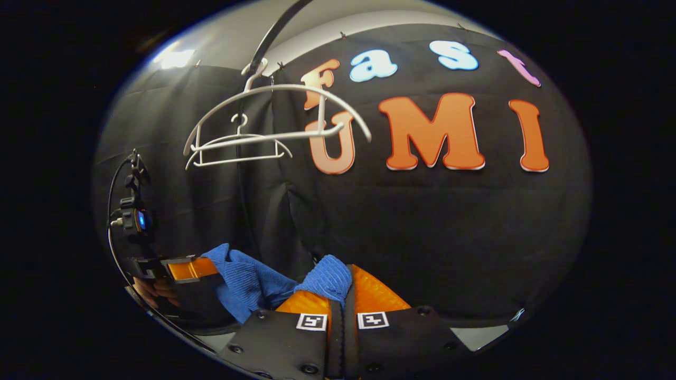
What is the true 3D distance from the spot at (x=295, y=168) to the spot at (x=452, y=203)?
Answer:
About 78.7 cm, straight-line.
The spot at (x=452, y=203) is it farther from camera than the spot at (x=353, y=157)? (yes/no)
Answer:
no
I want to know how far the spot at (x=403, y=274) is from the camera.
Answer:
Depth: 63.5 cm.
